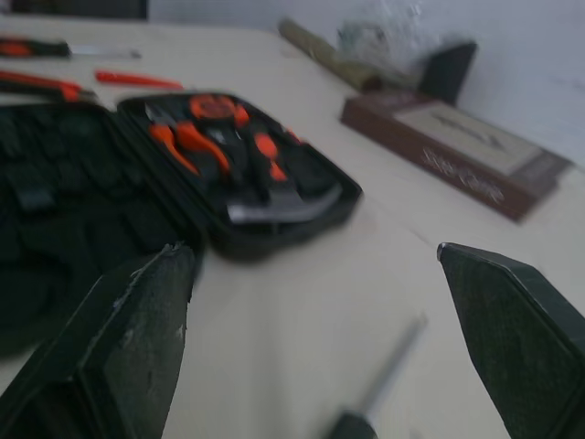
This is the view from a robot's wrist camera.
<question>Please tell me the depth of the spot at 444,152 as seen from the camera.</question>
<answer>It's 400 millimetres away.</answer>
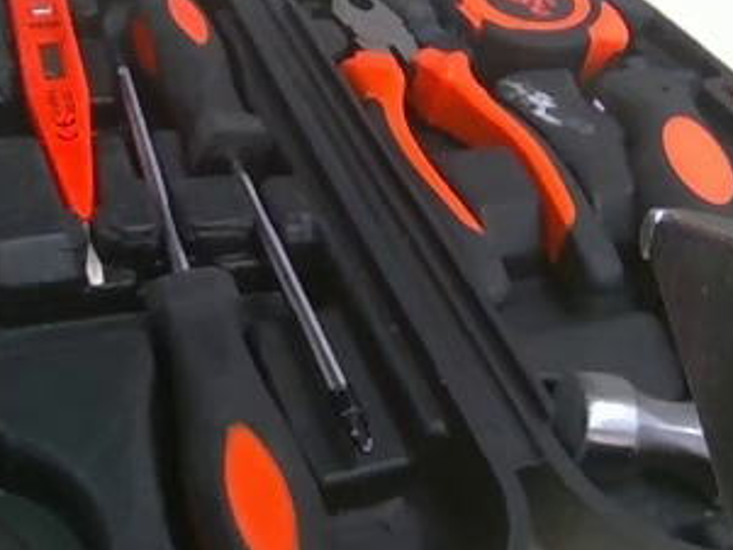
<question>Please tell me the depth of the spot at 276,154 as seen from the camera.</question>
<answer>It's 262 millimetres away.</answer>
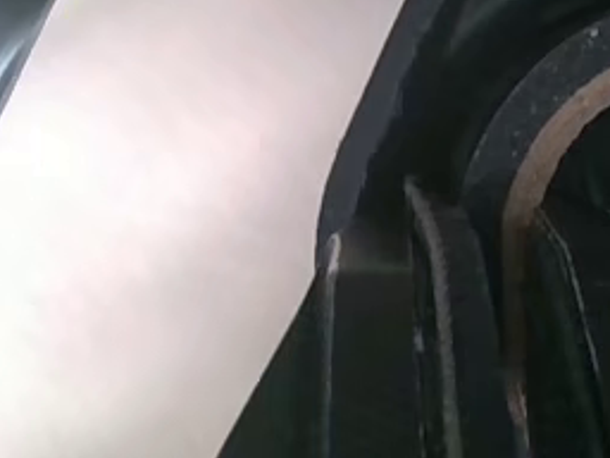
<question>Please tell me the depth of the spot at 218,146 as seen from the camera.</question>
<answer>It's 141 millimetres away.</answer>
